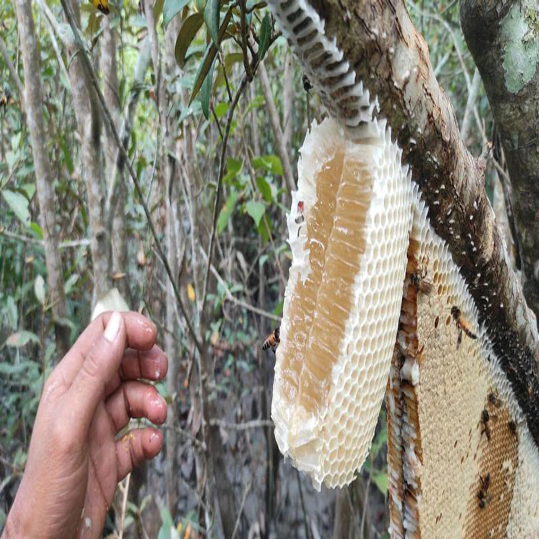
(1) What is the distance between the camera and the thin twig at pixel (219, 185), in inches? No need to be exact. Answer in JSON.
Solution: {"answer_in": 32}
